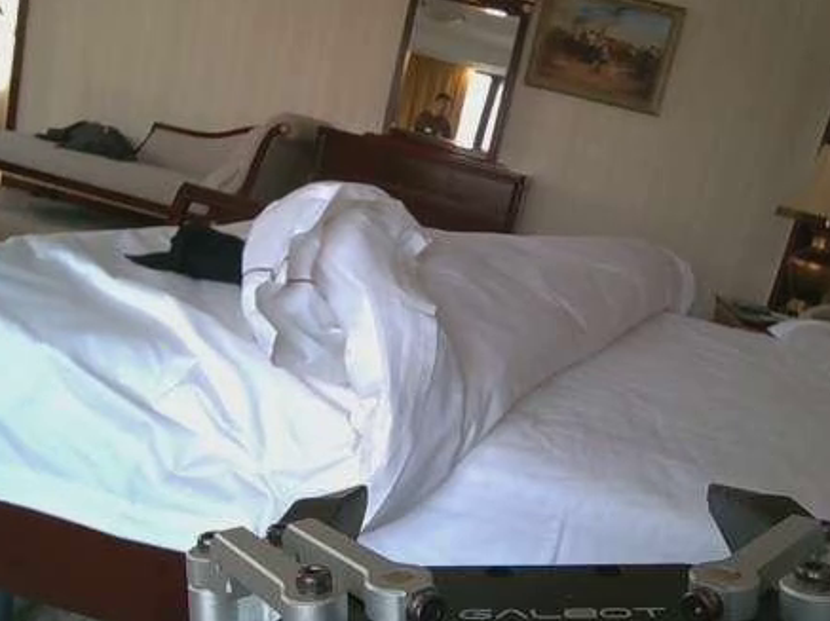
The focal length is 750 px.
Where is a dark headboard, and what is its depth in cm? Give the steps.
Pixel: (451, 190)
Edge pixels: (320, 144), (516, 215)
Apparent size = √((516 - 320)² + (215 - 144)²) = 208 px
Real size ≈ 113.4 cm
Depth = focal length × real size / apparent size = 750 × 113.4 / 208 = 408.9 cm
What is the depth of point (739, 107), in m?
4.238
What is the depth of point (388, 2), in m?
4.319
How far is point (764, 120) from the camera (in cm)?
423.8
